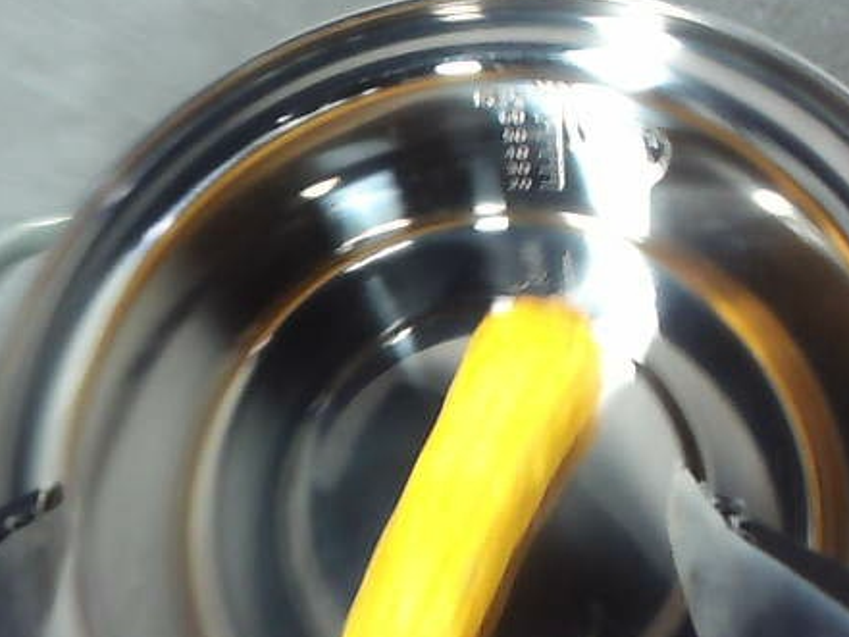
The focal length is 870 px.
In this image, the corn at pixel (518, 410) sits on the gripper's right.
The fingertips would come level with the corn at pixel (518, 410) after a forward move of 9.4 cm.
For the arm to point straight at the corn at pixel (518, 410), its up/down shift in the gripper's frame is 2.9 cm down.
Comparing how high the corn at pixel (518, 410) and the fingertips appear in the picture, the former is higher.
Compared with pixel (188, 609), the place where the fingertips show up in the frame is higher.
